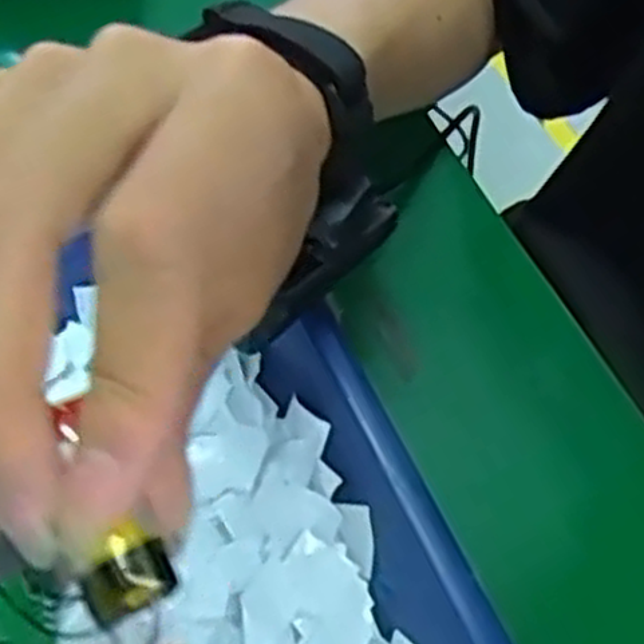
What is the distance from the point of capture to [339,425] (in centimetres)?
30.2

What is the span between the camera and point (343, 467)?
0.982ft

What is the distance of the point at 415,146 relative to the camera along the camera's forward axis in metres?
0.381

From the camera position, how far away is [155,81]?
0.558 ft

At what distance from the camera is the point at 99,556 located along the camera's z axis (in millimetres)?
158

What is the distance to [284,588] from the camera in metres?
0.288

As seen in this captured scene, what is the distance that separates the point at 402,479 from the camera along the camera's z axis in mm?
294

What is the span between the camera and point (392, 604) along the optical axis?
0.289 m

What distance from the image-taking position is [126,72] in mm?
171
